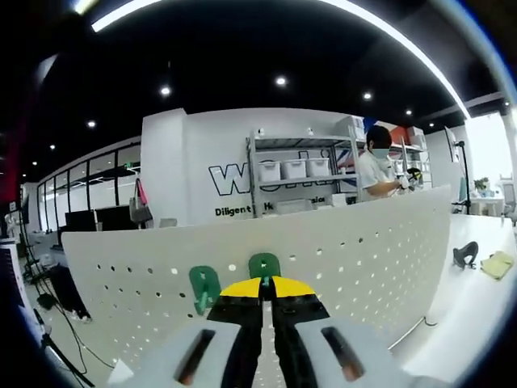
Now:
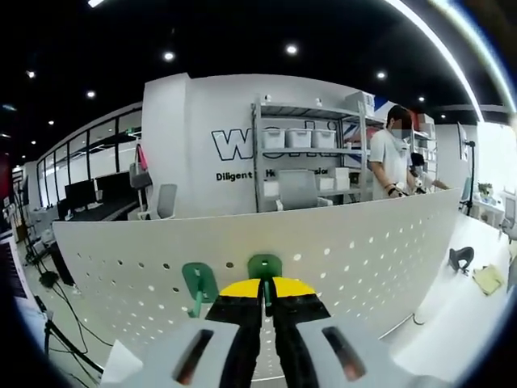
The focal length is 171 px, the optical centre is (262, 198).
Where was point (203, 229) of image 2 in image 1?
[209, 233]
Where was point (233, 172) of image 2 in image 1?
[232, 207]
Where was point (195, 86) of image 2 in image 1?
[191, 122]
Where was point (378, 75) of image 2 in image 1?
[365, 96]
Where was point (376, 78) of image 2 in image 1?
[363, 99]
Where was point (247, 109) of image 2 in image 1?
[242, 143]
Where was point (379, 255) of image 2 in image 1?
[372, 255]
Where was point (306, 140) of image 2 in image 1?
[301, 170]
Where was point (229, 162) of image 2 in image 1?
[227, 196]
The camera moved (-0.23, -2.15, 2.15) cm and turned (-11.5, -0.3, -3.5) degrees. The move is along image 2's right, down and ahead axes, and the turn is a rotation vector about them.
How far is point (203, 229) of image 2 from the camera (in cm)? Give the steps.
Match in image 1: (209, 233)
Lens distortion: small
Corrected for the turn = (209, 233) rotated by (11.5, 0.3, 3.5) degrees = (210, 195)
Parallax in y = 195 − 229 = -34 px
Pixels from centre = 195 − 198 = -3 px
Depth = (focal length × move down − pixels from centre × move ahead) / parallax = (171 × (-2.15) − (-3) × 2.15) / (-34) = (-367.65 − (-6.45)) / (-34) = -361.2 / (-34) = 10.6 cm
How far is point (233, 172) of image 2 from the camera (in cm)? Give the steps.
Match in image 1: (232, 207)
Lens distortion: small
Corrected for the turn = (232, 207) rotated by (11.5, 0.3, 3.5) degrees = (233, 171)
Parallax in y = 171 − 172 = -1 px, too small to triangulate
Depth by eye ≈ 248.7 cm
